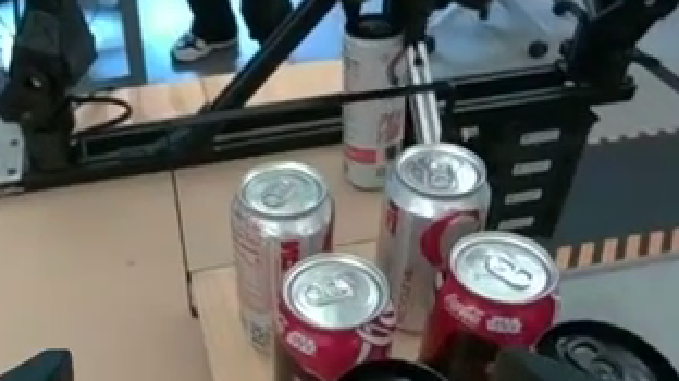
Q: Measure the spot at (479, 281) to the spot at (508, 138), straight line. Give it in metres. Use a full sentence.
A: From the spot at (479, 281) to the spot at (508, 138) it is 0.482 metres.
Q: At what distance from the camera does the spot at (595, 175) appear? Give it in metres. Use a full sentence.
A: From the viewpoint of this photo, the spot at (595, 175) is 2.147 metres away.
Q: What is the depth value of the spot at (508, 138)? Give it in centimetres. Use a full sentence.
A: In camera coordinates, the spot at (508, 138) has a depth of 83.5 centimetres.
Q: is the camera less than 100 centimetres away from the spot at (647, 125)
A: No
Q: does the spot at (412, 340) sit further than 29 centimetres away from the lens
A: Yes
